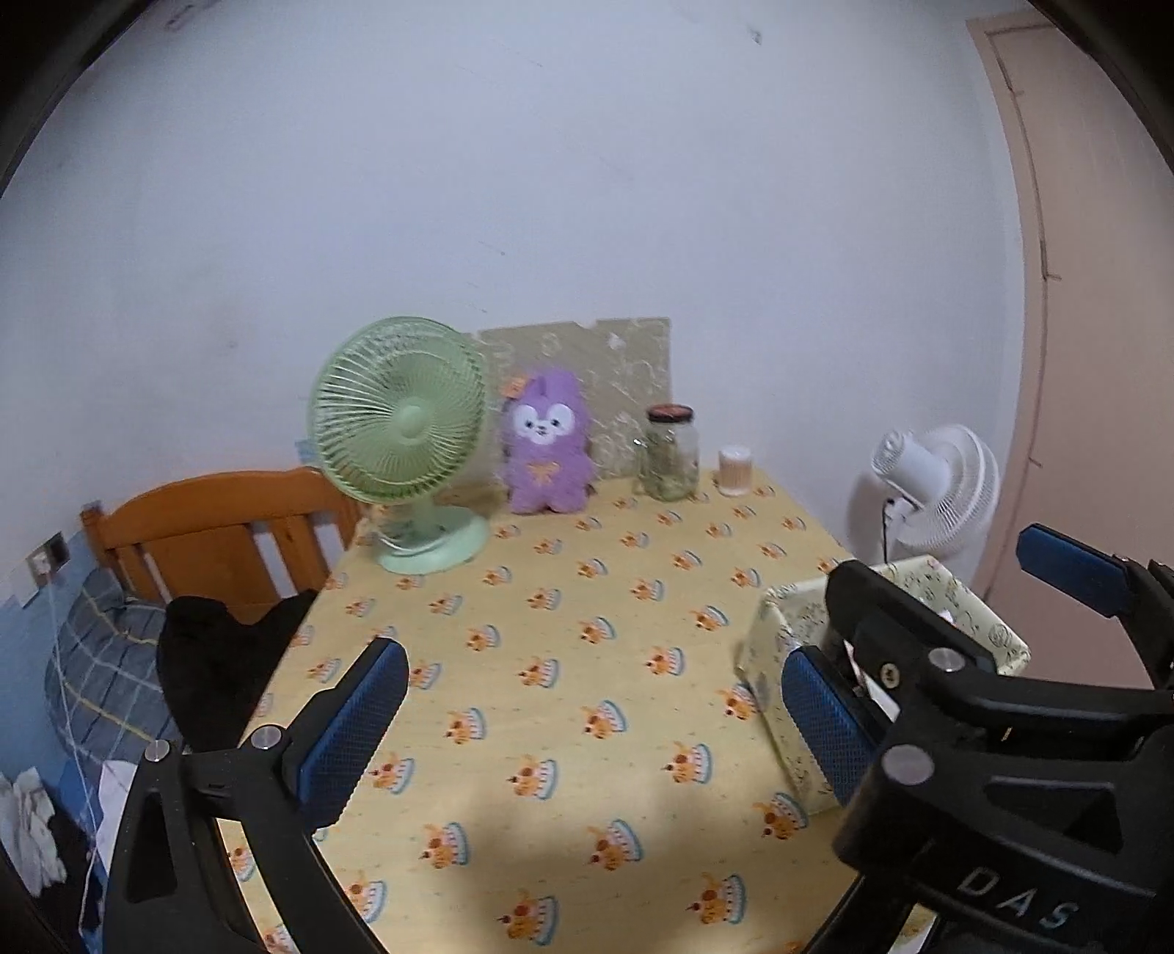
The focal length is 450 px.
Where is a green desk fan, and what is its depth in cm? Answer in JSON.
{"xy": [397, 402], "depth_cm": 44.0}
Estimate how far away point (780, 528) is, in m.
0.610
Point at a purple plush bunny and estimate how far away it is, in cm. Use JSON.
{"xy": [544, 425], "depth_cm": 67.3}
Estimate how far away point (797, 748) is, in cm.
25.8
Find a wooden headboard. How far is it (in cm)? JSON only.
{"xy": [213, 508], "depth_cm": 68.8}
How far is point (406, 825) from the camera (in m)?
0.255
